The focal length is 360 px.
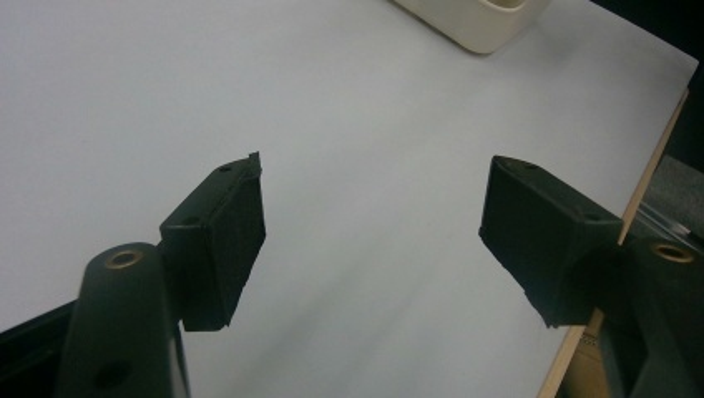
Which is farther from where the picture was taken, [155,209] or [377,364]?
[155,209]

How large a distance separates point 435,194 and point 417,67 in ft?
0.43

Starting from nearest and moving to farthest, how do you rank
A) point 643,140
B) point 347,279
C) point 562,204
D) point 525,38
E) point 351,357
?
point 562,204, point 351,357, point 347,279, point 643,140, point 525,38

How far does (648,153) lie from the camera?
0.30 metres

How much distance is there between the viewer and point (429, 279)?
0.21m

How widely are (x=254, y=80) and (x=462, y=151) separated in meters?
0.16

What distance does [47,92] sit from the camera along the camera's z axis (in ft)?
0.76

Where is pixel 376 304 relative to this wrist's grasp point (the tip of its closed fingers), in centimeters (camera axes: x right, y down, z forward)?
(0.8, 6.2, 8.8)

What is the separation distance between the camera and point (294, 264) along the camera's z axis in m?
0.20

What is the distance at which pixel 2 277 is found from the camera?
0.17 m

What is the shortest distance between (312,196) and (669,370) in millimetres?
192

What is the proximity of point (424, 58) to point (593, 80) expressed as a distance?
6.87 inches

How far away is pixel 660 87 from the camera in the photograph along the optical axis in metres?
0.36

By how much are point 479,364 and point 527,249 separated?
141 mm

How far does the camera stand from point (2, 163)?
0.20m

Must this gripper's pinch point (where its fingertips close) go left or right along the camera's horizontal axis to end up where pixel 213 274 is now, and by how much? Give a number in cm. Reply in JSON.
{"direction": "left", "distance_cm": 3.0}

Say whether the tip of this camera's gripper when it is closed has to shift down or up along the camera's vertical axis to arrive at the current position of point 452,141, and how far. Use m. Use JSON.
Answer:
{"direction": "up", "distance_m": 0.039}

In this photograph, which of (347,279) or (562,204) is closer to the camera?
(562,204)

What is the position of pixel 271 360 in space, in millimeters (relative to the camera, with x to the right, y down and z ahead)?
(-39, 78, 172)

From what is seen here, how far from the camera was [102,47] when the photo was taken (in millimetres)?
262

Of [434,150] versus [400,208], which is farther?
[434,150]

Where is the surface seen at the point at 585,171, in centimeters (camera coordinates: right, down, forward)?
(18.3, -2.2, 28.0)

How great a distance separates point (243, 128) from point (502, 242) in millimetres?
204

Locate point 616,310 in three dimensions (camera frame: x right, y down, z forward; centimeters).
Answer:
(4.5, 1.9, 6.1)

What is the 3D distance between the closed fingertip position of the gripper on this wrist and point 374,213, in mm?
120

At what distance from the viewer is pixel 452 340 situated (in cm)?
19.3

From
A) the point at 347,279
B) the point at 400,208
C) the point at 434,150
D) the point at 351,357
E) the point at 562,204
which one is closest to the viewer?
the point at 562,204
